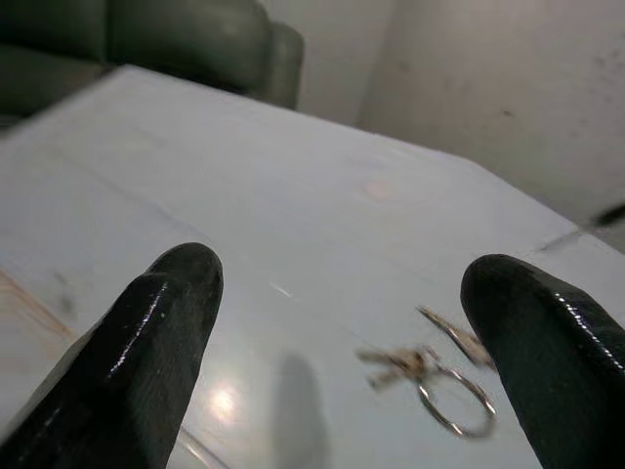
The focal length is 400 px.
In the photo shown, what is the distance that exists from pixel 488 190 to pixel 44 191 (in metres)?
0.689

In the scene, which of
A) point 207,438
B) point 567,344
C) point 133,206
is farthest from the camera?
point 133,206

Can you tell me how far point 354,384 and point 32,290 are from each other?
0.172m

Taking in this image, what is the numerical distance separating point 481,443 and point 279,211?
0.239m

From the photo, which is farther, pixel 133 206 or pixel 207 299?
pixel 133 206

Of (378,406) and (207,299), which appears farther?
(378,406)

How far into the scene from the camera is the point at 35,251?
22.1 centimetres

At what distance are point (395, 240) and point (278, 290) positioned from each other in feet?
0.540

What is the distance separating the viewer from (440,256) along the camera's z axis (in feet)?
1.251

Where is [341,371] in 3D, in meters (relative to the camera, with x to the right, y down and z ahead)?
(0.013, 0.074, 0.210)

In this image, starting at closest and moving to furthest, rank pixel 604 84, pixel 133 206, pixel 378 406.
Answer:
1. pixel 378 406
2. pixel 133 206
3. pixel 604 84

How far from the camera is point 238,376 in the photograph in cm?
18.8

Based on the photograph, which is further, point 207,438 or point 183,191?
point 183,191

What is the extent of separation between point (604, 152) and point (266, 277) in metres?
0.839

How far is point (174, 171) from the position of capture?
371 mm

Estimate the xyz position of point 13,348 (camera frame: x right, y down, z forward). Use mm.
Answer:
(-132, 50, 167)

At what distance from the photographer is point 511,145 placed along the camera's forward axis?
94.2 centimetres

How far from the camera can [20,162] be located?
11.90 inches

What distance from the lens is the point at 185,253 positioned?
9.1 centimetres

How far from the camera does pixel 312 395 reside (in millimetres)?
192

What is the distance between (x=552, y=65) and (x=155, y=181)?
36.32 inches

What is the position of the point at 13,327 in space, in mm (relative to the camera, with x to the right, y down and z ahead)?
(-138, 43, 176)

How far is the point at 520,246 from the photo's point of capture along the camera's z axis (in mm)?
476
